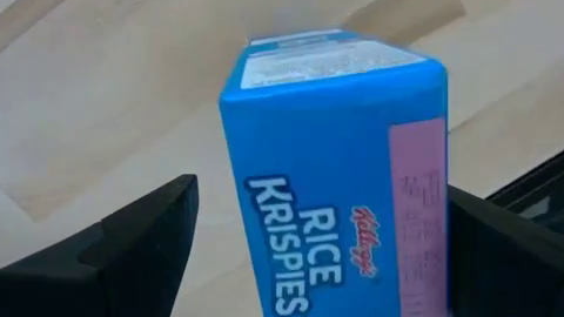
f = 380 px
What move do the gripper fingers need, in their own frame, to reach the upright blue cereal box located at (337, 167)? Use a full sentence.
The fingertips need to go 3 millimetres to the right, 22 millimetres up and 27 millimetres back.

